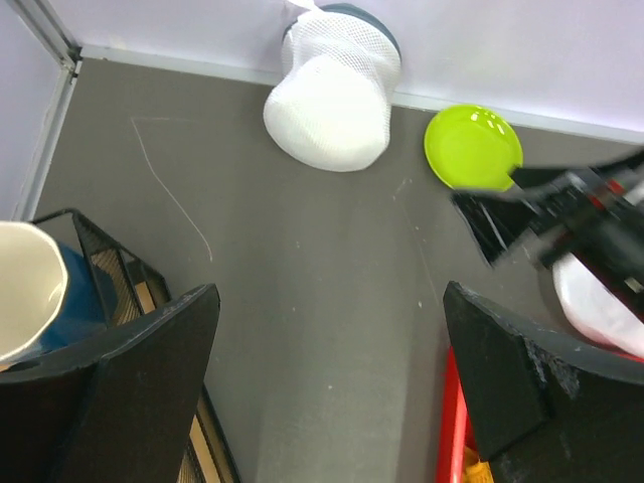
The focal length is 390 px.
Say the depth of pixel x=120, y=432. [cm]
8.1 centimetres.
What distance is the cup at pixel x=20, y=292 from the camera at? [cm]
24.5 centimetres.
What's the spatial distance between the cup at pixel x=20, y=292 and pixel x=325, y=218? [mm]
363 millimetres.
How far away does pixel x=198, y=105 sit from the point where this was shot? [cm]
57.1 centimetres.
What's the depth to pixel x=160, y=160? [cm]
54.3 centimetres.
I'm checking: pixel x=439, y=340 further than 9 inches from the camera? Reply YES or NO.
YES.
